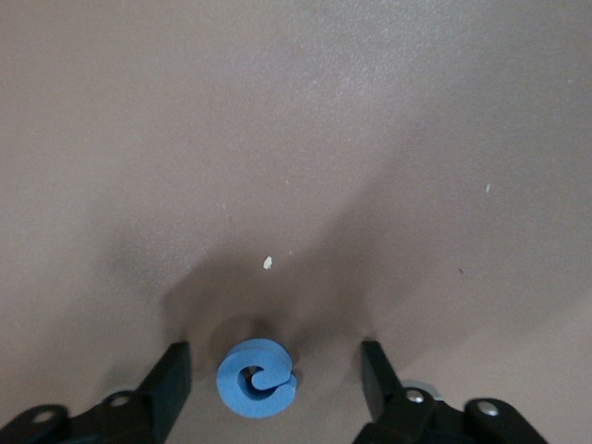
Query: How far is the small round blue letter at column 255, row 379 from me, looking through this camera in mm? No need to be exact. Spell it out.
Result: one hundred forty-five millimetres
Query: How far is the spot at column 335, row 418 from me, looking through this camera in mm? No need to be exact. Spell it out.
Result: one hundred fifty-six millimetres
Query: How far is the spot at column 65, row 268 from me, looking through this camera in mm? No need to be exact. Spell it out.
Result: one hundred forty-nine millimetres
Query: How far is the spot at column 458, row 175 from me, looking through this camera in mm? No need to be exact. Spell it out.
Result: one hundred thirty-five millimetres
